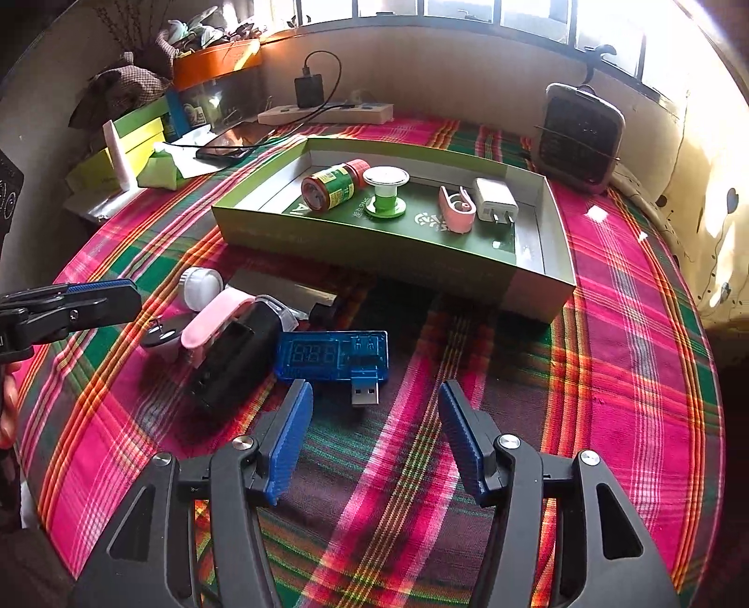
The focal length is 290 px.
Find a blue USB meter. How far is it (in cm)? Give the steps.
Location: (332, 355)
Opposite edges: (275, 368), (387, 368)
Size in the image = 387 − 275 = 112 px
Real size ≈ 5.2 cm
Distance = focal length × real size / size in the image = 290 × 5.2 / 112 = 13.5 cm
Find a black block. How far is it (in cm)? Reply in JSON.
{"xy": [232, 363], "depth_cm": 12.0}
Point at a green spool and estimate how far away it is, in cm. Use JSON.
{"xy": [384, 191], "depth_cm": 19.9}
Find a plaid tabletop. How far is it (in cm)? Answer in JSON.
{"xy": [608, 327], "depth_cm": 14.9}
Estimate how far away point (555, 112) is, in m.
0.231
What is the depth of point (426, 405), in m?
0.128
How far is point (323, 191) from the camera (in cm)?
20.2
